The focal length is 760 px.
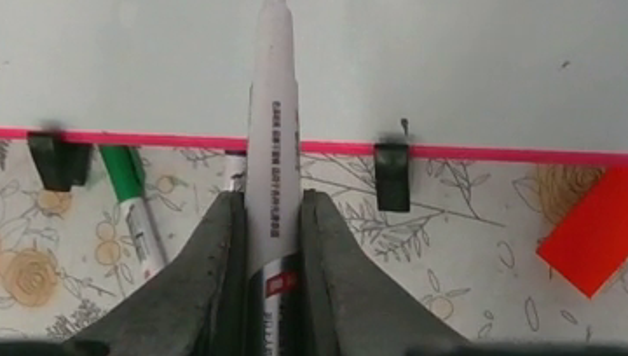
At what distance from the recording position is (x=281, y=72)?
152mm

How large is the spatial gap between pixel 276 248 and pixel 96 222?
0.811 ft

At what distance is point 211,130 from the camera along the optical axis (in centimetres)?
31.4

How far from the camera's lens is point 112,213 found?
1.148ft

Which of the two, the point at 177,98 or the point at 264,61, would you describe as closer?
the point at 264,61

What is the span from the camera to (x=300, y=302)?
0.385 feet

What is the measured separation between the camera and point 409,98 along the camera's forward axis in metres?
0.281

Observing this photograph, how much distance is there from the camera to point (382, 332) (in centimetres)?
8.2

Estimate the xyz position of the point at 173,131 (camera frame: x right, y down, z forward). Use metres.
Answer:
(-0.060, -0.020, 0.319)

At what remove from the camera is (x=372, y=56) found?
270 millimetres

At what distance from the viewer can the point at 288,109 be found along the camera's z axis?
147 millimetres

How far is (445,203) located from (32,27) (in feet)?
0.597

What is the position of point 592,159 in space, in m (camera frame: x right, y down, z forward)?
(0.103, -0.007, 0.284)

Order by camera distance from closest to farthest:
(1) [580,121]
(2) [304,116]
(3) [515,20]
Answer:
(3) [515,20] → (1) [580,121] → (2) [304,116]

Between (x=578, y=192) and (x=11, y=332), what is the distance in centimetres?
26.6

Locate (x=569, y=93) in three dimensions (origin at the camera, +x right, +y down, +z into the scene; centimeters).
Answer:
(8.9, -3.0, 26.7)

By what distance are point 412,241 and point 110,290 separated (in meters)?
0.140

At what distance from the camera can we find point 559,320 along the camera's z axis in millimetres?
303

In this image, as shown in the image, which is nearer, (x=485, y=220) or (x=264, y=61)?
(x=264, y=61)

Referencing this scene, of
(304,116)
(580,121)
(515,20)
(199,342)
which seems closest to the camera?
(199,342)

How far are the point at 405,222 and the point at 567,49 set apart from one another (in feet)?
0.331

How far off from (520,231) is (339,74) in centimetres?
9.8

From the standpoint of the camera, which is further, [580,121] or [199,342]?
[580,121]
